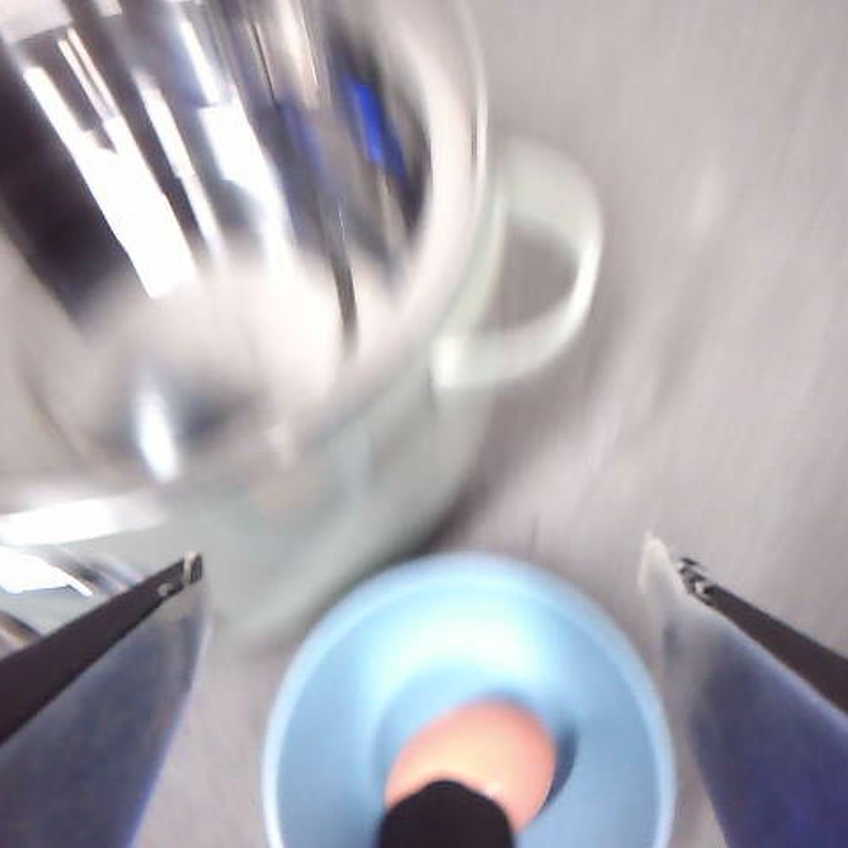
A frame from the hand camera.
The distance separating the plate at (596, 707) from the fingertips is 16 cm.
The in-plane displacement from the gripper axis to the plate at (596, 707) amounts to 6 cm right and 12 cm down.
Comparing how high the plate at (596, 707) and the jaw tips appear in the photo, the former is lower.
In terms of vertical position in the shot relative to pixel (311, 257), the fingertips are further down.
